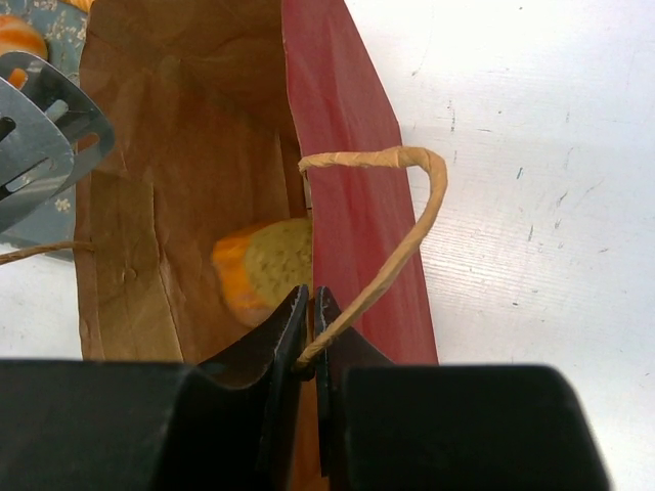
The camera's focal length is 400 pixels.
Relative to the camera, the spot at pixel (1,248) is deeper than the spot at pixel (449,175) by 14.5 centimetres.
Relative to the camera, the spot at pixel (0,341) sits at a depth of 53.7 centimetres.
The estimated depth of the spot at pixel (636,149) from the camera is 36.4 centimetres.
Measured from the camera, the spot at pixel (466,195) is 39.8 centimetres away.
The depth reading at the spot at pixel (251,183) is 34.4 centimetres.
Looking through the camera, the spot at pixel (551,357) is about 36.6 centimetres away.
